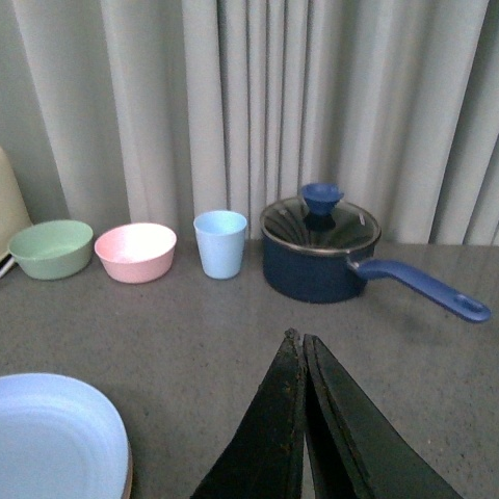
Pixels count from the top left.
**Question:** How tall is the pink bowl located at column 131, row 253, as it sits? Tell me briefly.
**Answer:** It's 4 centimeters tall.

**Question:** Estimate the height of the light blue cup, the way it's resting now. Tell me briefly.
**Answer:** It's 8 centimeters tall.

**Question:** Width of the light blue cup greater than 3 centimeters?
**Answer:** yes

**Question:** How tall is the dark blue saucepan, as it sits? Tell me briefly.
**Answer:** It stands 13 centimeters high.

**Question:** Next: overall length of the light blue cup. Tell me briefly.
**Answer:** Around 11 centimeters long.

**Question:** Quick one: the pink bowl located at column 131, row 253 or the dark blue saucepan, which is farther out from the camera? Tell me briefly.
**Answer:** The more distant is the pink bowl.

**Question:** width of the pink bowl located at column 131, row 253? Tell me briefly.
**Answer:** Probably around 11 centimeters.

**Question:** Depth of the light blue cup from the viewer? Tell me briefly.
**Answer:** About 59 centimeters.

